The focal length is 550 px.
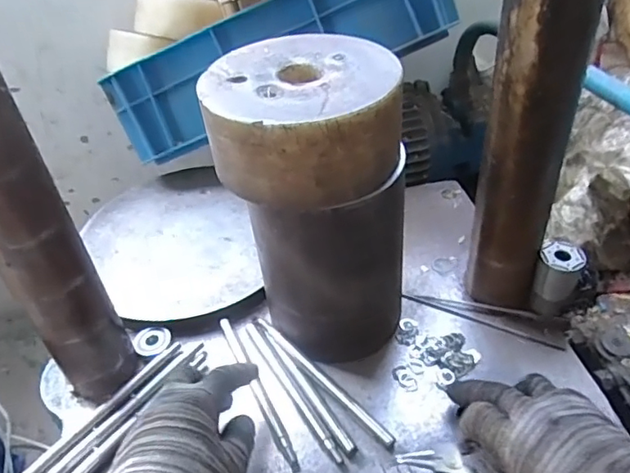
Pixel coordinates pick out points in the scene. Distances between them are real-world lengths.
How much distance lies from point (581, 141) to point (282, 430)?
0.540 m

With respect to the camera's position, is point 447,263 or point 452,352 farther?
point 447,263

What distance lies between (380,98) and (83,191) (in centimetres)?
85.8

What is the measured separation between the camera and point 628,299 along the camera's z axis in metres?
0.653

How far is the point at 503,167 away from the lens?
1.457ft

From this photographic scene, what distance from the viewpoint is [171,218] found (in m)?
0.665

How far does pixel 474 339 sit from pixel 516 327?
0.043 meters

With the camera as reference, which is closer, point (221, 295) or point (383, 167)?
point (383, 167)

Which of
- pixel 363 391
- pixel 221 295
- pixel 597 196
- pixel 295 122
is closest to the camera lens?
pixel 295 122

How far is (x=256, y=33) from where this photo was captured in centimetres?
65.3

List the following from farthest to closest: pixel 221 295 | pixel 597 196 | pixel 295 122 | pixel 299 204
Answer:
pixel 597 196 → pixel 221 295 → pixel 299 204 → pixel 295 122

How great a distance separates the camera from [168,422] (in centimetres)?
37.4

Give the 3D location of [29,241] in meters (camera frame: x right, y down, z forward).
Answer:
(-0.204, 0.003, 0.393)

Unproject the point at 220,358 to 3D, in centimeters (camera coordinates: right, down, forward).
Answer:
(-9.0, 11.6, 52.5)

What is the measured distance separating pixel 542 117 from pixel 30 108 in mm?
880

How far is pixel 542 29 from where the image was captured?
1.198ft

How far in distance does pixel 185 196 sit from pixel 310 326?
0.287m

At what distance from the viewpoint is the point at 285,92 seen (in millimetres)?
382

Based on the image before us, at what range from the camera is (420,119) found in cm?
81.6

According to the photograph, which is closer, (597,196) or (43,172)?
(43,172)

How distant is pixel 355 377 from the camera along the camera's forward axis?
494 mm

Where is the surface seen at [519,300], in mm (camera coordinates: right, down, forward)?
(197, 62, 530)
